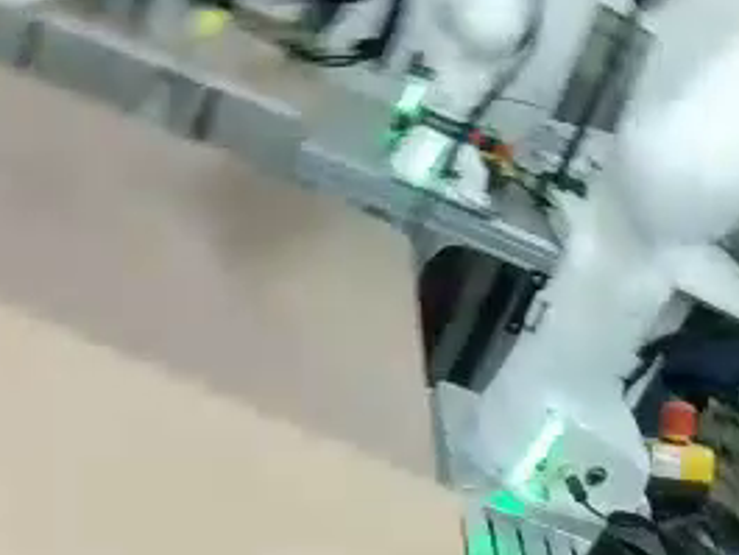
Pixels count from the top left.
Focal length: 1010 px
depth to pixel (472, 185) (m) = 2.070
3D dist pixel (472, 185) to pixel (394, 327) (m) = 1.308
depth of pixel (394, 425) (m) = 0.643
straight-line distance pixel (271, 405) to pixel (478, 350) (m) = 1.679
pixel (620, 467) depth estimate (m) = 0.933
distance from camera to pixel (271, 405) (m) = 0.600
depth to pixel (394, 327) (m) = 0.796
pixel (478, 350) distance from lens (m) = 2.249
